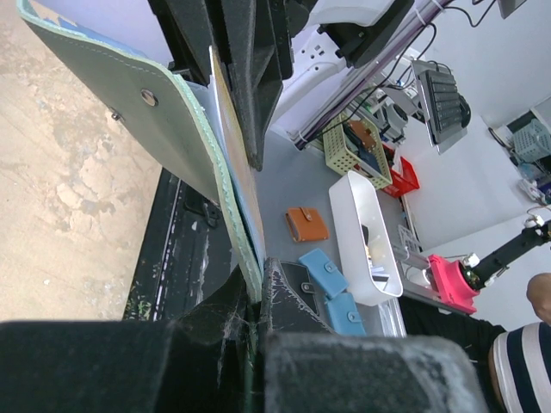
From the lens, pixel (426, 285) is about 94.4 cm away.
distance from pixel (331, 285) to pixel (521, 329) is roughly 72.1 cm
The estimated depth of pixel (6, 158) from the camera is 45.0 cm.
The depth of pixel (46, 312) is 38.8 cm.
